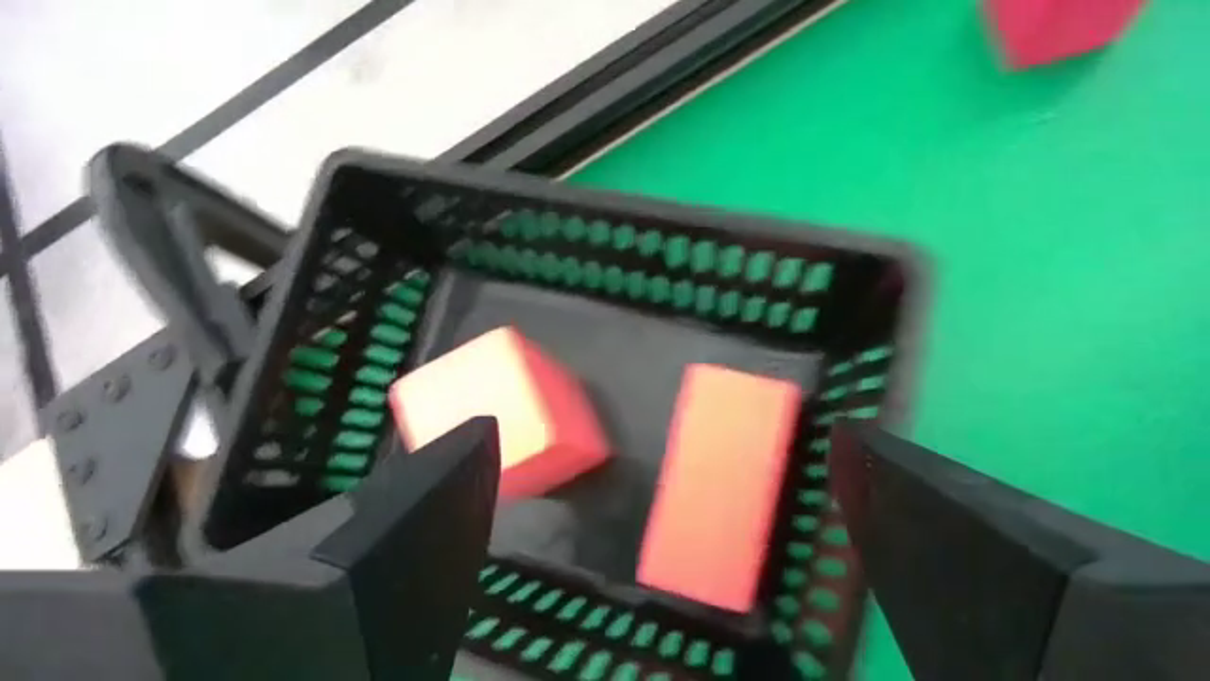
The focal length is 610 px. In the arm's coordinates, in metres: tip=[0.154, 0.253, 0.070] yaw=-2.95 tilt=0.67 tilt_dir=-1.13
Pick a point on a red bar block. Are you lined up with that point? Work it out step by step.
Red bar block: pixel (1052, 29)
Where the gripper would land if lowered straight down: (688, 477)
Gap right in the picture ≈ 0.109 m
Gap up in the picture ≈ 0.125 m
Picture right, in the arm's axes = (cos(yaw), sin(yaw)) = (cos(-2.95), sin(-2.95)) = (-0.982, -0.190)
Picture up, in the arm's axes = (-sin(yaw), cos(yaw)) = (0.190, -0.982)
Move = gap right × picture right + gap up × picture up = 0.109 × (-0.982, -0.190) + 0.125 × (0.190, -0.982) = (-0.083, -0.143) m
New position = tip + move = (0.154, 0.253) + (-0.083, -0.143) = (0.071, 0.110) m
Length of the move = √((-0.083)² + (-0.143)²) = 0.165 m
Lined up (within 0.02 m)? 0.165 ≥ 0.02, so no
